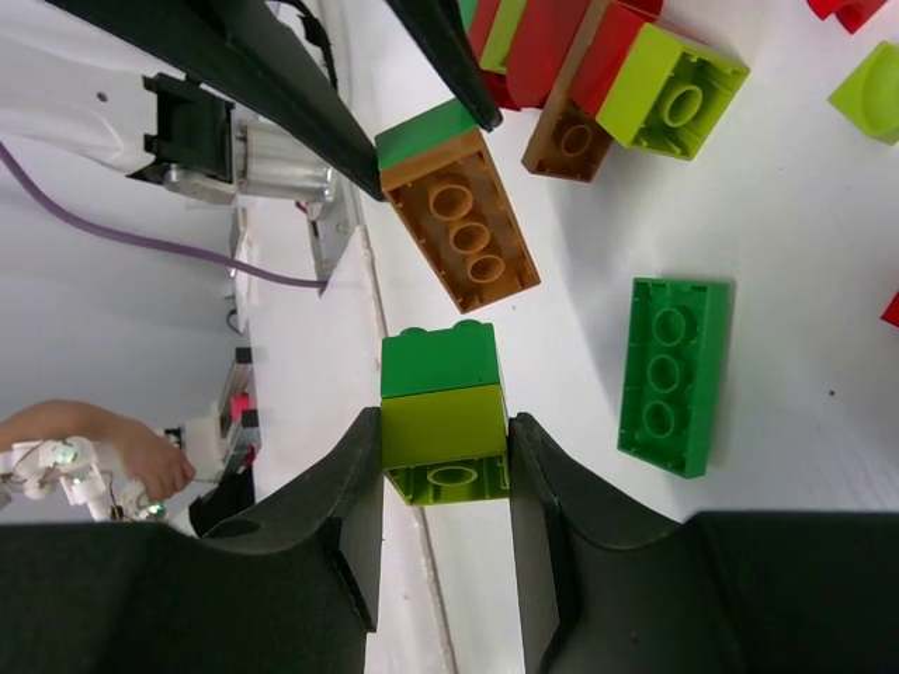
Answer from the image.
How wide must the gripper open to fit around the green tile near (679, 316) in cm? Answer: About 3.2 centimeters, judging by the image.
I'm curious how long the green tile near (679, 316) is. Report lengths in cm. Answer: Estimated 6.3 centimeters.
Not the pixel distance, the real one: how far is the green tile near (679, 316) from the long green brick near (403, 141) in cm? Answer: ~10.4 centimeters
